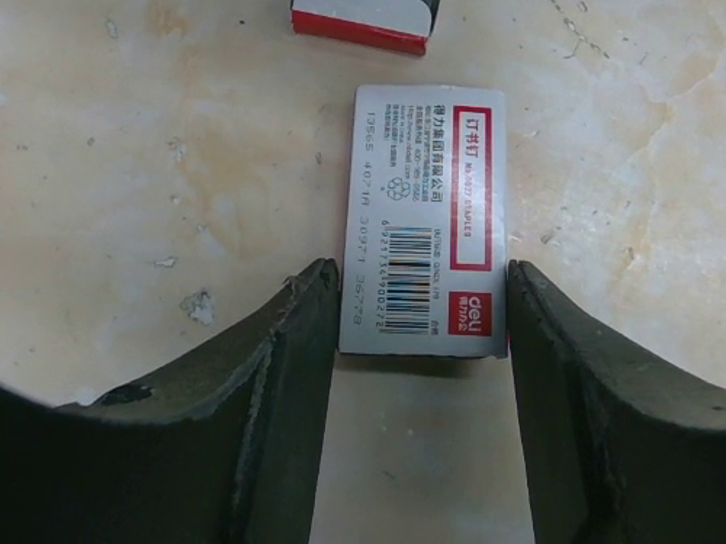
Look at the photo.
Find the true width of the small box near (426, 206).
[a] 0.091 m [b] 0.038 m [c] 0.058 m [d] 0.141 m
b
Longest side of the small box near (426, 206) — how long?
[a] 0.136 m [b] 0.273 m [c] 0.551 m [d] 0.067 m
d
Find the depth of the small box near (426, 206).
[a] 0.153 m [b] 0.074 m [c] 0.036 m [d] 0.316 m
a
